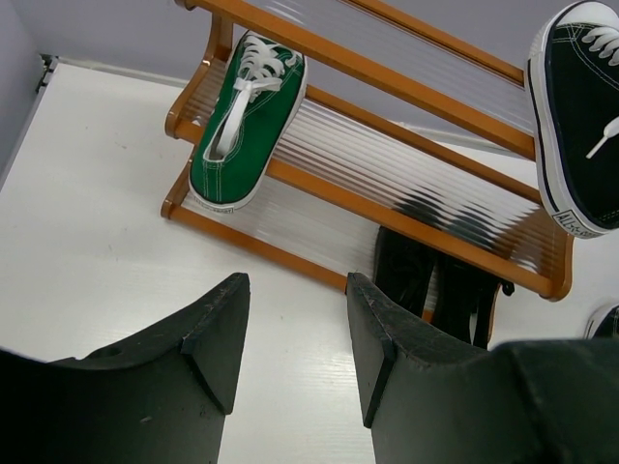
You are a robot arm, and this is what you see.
Operator question: is the black canvas sneaker located at 573,67 to the gripper's left in this view?
No.
How far do I shift left or right to line up with the green sneaker located at 274,105?
0.034 m to the left, more or less.
tcp to the black canvas sneaker located at 573,67 along the approach axis, how far
Looks like 0.234 m.
What is the depth value of the green sneaker located at 274,105?
It's 0.403 m away.
